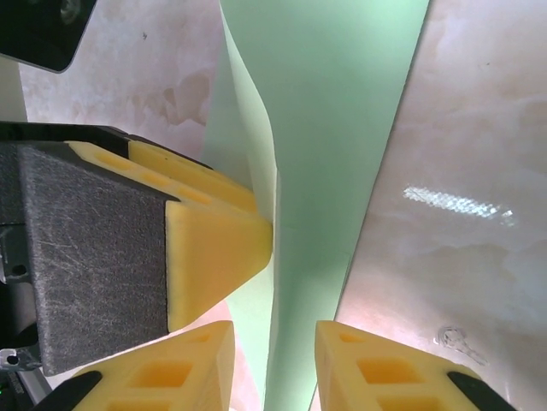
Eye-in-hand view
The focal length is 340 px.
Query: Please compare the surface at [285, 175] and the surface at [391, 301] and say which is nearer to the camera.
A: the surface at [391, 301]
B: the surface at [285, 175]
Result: A
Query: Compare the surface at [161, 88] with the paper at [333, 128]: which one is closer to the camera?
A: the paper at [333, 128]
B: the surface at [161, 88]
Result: A
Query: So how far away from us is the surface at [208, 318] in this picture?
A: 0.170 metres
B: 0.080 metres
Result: A
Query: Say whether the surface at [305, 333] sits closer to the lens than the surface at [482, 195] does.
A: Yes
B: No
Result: B
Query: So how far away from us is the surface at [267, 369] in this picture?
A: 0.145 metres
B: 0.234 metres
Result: A
